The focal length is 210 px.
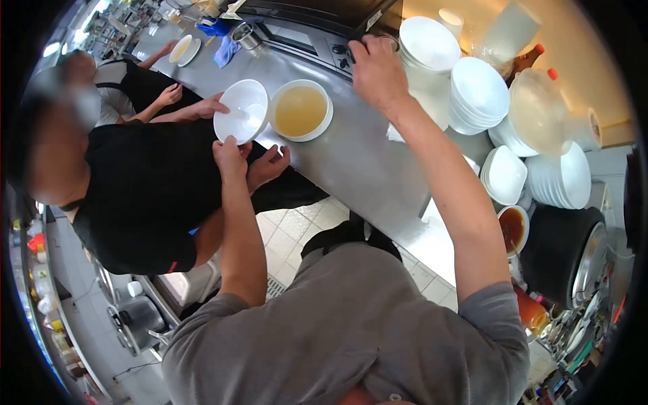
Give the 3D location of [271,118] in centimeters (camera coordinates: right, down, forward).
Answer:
(-16.6, -25.5, 58.7)

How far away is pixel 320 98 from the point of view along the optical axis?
21.10 inches

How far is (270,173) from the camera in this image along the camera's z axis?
0.536 metres

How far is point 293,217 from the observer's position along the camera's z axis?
168.6 centimetres

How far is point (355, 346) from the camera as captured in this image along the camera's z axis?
0.555 feet

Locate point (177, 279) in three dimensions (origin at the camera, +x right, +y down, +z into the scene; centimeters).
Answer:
(-112.8, 59.1, 120.2)

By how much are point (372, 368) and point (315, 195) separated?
4.065 ft

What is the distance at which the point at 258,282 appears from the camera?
0.382 m

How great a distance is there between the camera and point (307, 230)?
166.9cm

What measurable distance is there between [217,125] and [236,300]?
0.441m

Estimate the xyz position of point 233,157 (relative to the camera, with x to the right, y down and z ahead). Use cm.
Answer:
(-20.9, -9.9, 43.1)

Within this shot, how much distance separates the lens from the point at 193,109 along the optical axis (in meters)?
0.451

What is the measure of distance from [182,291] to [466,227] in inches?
67.14

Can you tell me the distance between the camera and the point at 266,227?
1.734m

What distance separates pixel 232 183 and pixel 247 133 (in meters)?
0.173

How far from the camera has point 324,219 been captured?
1.624 metres
